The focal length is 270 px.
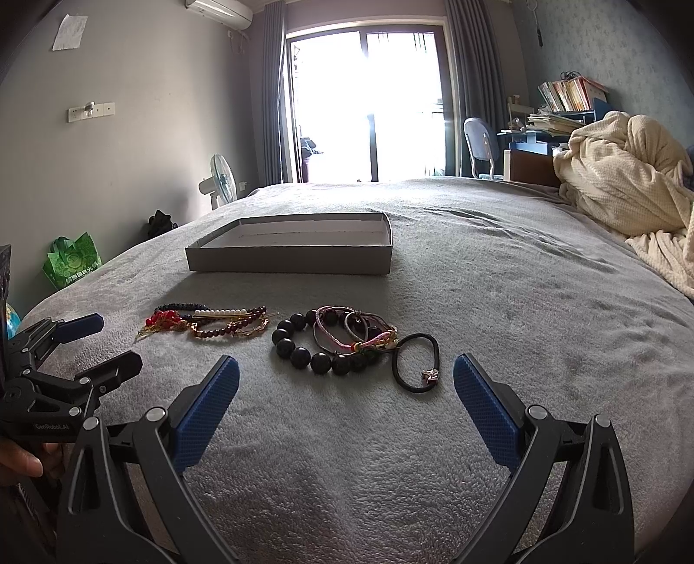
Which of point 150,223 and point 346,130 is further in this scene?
point 346,130

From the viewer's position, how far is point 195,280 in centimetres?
33.0

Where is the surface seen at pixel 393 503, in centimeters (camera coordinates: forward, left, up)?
(8.9, -2.2, -9.9)

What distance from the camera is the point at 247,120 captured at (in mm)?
2281

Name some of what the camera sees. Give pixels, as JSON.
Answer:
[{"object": "black hair tie", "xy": [397, 369]}, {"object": "bright glass balcony door", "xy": [369, 109]}]

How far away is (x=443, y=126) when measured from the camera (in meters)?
2.181

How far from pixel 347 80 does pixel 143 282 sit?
10.094 ft

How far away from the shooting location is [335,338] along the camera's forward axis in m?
0.219

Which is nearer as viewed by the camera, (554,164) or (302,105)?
(554,164)

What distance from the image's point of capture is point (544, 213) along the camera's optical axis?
0.677 m

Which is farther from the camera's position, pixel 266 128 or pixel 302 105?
pixel 302 105

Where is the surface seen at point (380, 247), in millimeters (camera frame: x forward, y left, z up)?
(309, -43, 43)

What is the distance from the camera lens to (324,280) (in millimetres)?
313

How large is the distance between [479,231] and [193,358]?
504 millimetres

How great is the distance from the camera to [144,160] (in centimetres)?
123.3

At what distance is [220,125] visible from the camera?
6.277 ft

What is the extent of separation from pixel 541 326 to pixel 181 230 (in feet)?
2.501

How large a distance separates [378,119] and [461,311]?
285.0 cm
